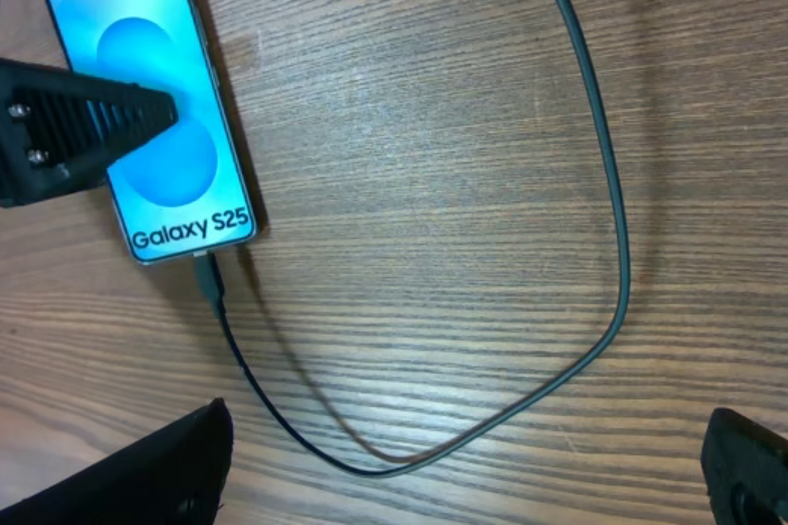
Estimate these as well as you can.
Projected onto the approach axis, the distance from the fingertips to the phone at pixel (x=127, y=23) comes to 20 centimeters.
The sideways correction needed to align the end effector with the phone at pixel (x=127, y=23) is 17 centimeters left.
